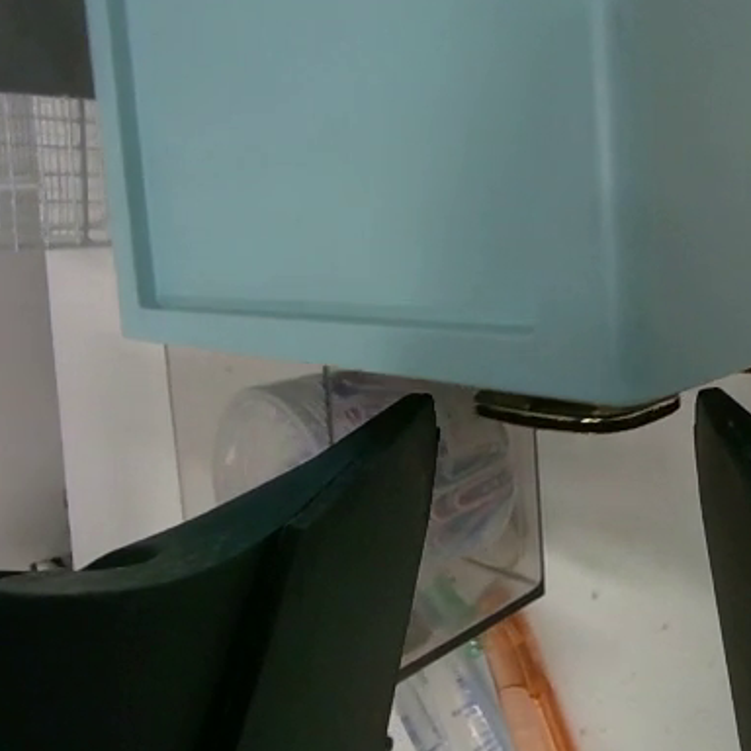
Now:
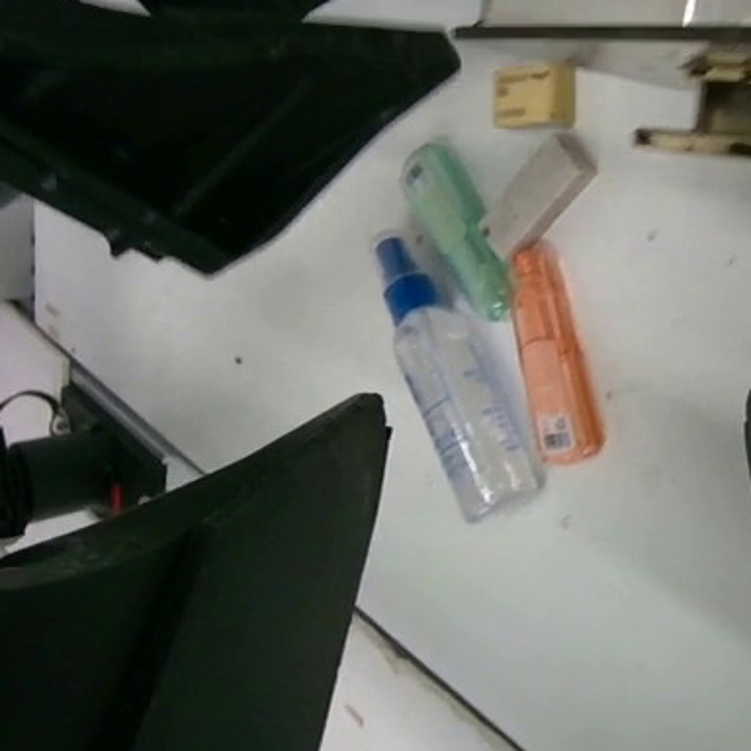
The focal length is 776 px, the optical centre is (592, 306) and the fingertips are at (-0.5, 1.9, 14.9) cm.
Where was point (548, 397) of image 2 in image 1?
[528, 742]
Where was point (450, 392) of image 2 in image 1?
[445, 734]
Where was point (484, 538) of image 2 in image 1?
out of view
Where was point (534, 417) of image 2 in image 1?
out of view
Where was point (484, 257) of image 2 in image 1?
[451, 599]
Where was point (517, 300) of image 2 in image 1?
[488, 643]
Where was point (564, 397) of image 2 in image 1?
[542, 741]
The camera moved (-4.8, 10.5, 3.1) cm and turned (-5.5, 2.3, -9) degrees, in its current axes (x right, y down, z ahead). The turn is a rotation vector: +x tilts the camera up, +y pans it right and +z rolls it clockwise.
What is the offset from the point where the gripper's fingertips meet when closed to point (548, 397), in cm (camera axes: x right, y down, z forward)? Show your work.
Same point in image 1: (528, 742)
Lens distortion: small
Corrected for the turn = (528, 742) rotated by (5.5, -2.3, 9) degrees = (441, 634)
Shift in y = 634 - 397 = 237 px
Pixels from centre = 634 - 306 = 328 px
Depth = (focal length × move down - pixels from centre × move ahead) / shift = (776 × 10.5 - 328 × 3.1) / 237 = (8148 - 1016.8) / 237 = 7131.2 / 237 = 30.1 cm
Right of the camera = (x - centre x) × depth / focal length = (548 - 592) × 30.1 / 776 = -1.7 cm
Down from the camera = (y - centre y) × depth / focal length = (397 - 306) × 30.1 / 776 = 3.5 cm
Offset = (right, down, depth) - fingertips = (-1.7, 3.5, 30.1) - (-0.5, 1.9, 14.9) = (-1.2, 1.6, 15.2) cm
Between the fingers? no
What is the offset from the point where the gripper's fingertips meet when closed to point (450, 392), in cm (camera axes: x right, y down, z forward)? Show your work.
Same point in image 1: (445, 734)
Lens distortion: small
Corrected for the turn = (445, 734) rotated by (5.5, -2.3, 9) degrees = (363, 616)
Shift in y = 616 - 392 = 224 px
Pixels from centre = 616 - 306 = 310 px
Depth = (focal length × move down - pixels from centre × move ahead) / shift = (776 × 10.5 - 310 × 3.1) / 224 = (8148 - 961) / 224 = 7187 / 224 = 32.1 cm
Right of the camera = (x - centre x) × depth / focal length = (450 - 592) × 32.1 / 776 = -5.9 cm
Down from the camera = (y - centre y) × depth / focal length = (392 - 306) × 32.1 / 776 = 3.6 cm
Offset = (right, down, depth) - fingertips = (-5.9, 3.6, 32.1) - (-0.5, 1.9, 14.9) = (-5.4, 1.7, 17.2) cm
Between the fingers? no
